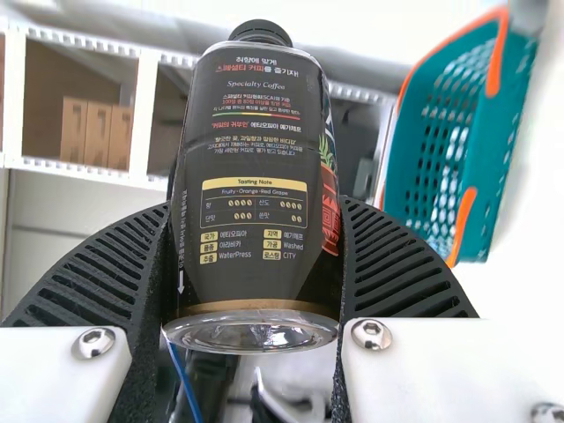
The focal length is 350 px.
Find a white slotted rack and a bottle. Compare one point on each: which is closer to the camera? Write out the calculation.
White slotted rack: pixel (16, 33), depth ≈ 96.3 cm
Bottle: pixel (256, 285), depth ≈ 8.8 cm
Compare the depths: 8.8 < 96.3
Closer: bottle
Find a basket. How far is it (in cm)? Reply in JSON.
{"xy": [461, 100], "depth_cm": 65.1}
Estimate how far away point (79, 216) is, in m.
2.469
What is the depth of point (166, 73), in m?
1.143
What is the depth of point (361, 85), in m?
1.335
